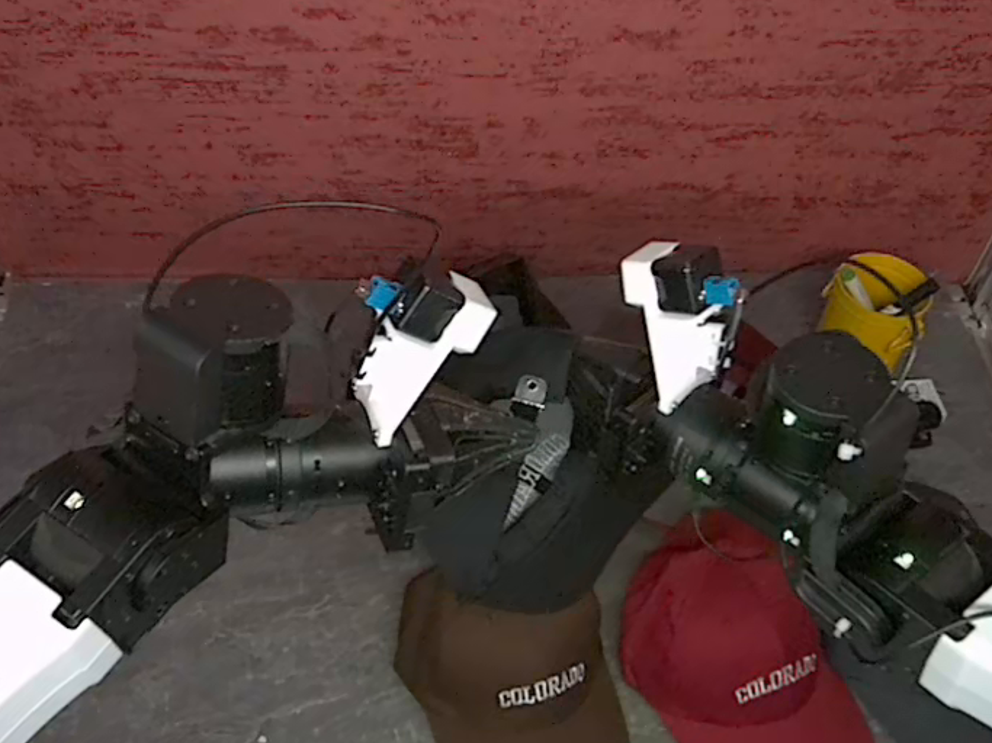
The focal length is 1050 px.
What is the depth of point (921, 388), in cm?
113.2
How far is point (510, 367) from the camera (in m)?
0.68
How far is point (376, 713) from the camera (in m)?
0.91
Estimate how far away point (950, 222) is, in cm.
120.0
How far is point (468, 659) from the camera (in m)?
0.86
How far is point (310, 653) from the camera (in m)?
0.95
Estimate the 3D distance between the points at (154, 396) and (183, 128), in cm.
68.5
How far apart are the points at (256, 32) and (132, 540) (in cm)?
68.1
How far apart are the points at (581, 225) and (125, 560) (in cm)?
82.6
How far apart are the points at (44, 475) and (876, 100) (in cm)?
91.2
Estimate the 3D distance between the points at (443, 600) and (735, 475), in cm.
36.0
